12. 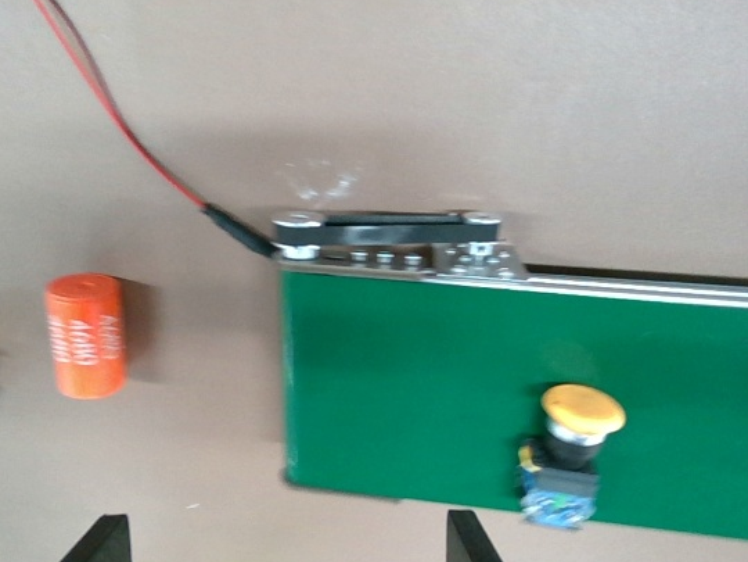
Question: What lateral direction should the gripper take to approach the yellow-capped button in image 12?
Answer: right

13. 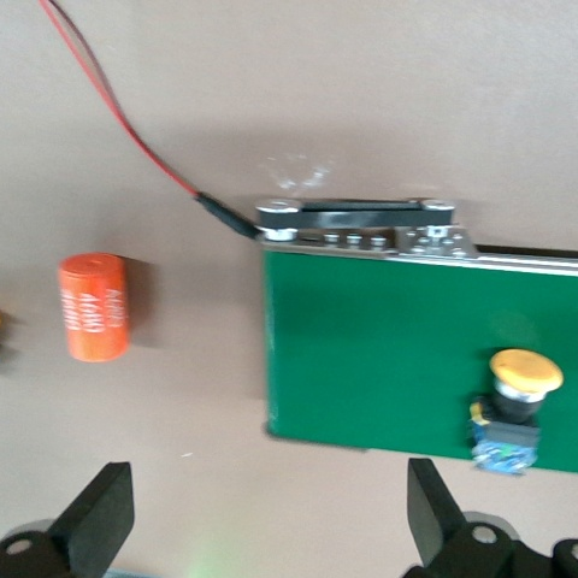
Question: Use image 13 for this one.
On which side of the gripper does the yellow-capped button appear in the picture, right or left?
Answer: right

